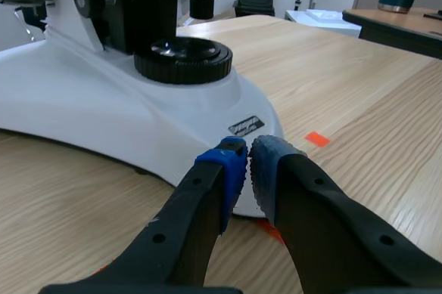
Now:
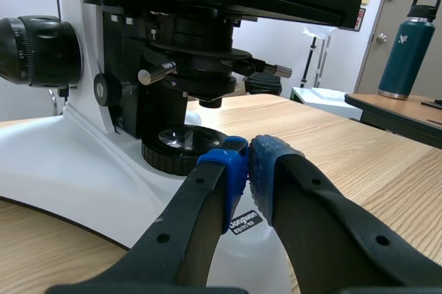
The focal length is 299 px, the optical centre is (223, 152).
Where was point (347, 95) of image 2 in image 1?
[345, 12]
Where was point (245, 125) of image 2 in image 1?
[239, 47]
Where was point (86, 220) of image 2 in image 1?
[88, 142]
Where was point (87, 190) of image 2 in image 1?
[84, 110]
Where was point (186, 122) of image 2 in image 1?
[178, 35]
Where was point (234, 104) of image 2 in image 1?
[226, 27]
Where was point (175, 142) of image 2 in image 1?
[168, 51]
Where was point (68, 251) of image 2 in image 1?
[75, 173]
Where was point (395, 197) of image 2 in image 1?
[393, 107]
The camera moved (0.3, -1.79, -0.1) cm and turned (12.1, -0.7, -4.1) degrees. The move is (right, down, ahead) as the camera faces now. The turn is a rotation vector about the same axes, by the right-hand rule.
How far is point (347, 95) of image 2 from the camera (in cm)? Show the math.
Match in image 1: (345, 12)
Lens distortion: small
Corrected for the turn = (345, 12) rotated by (-12.1, 0.7, 4.1) degrees = (348, 91)
Shift in y = 91 - 95 = -4 px, too small to triangulate
Depth by eye ≈ 90.9 cm
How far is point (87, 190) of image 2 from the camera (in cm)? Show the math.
Match in image 1: (84, 110)
Lens distortion: small
Corrected for the turn = (84, 110) rotated by (-12.1, 0.7, 4.1) degrees = (91, 164)
Shift in y = 164 - 190 = -26 px
Pixels from centre = 164 - 152 = 12 px
Depth = (focal length * move down - pixels from centre * move ahead) / shift = (299 * (-1.79) - 12 * (-0.1)) / (-26) = (-535.21 - (-1.2)) / (-26) = -534.01 / (-26) = 20.5 cm
